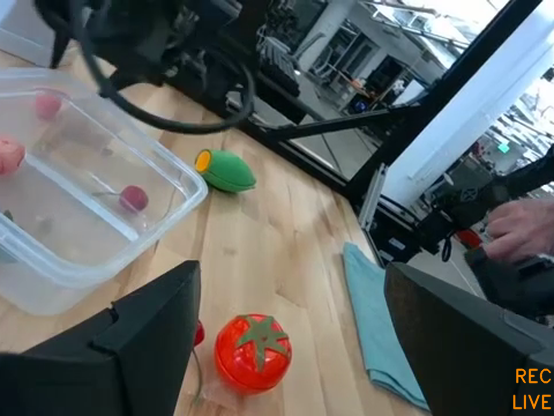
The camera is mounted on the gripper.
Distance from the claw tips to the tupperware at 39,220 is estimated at 25.2cm.
